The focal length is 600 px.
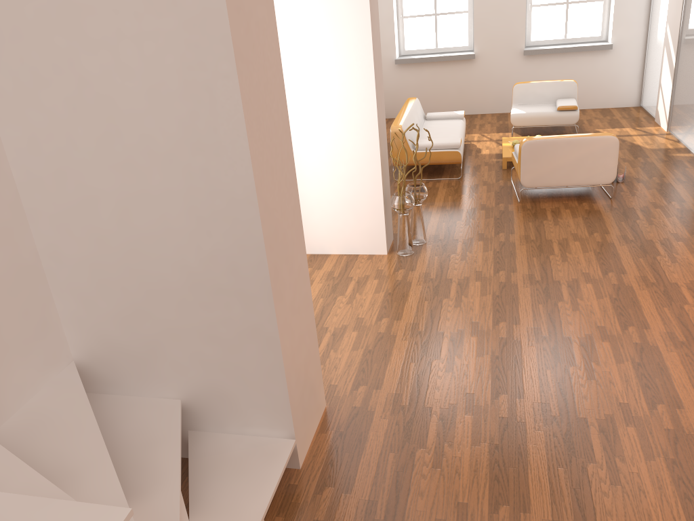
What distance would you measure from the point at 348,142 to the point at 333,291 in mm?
1232

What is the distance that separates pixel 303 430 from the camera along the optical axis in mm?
3020

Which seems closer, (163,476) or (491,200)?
(163,476)

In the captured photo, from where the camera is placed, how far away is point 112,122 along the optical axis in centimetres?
240

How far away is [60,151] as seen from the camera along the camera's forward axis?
8.25 feet

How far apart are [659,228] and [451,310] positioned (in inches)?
90.6

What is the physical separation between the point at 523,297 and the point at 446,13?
729 centimetres

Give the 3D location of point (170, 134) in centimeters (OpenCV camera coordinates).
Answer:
(-70, -50, 237)

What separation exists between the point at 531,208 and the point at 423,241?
4.36 ft

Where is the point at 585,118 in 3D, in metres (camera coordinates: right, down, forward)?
(3.71, -2.20, 9.32)

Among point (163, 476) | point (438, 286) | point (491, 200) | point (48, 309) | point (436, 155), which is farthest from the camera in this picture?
point (436, 155)

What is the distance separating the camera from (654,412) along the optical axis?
311cm

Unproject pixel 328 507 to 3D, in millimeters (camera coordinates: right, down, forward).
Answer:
(-85, 1122, 2737)

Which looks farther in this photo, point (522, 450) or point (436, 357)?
point (436, 357)

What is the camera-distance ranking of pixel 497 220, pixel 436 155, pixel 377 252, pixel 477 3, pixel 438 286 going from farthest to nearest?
pixel 477 3, pixel 436 155, pixel 497 220, pixel 377 252, pixel 438 286

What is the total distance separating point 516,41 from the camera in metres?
9.75

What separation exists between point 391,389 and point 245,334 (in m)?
1.15

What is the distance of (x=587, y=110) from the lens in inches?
386

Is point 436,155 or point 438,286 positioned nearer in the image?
point 438,286

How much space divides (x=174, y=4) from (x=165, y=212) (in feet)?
2.69

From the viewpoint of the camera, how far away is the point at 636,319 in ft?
12.9

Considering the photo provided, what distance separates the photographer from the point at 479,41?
32.4 feet

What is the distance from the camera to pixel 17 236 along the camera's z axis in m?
2.65
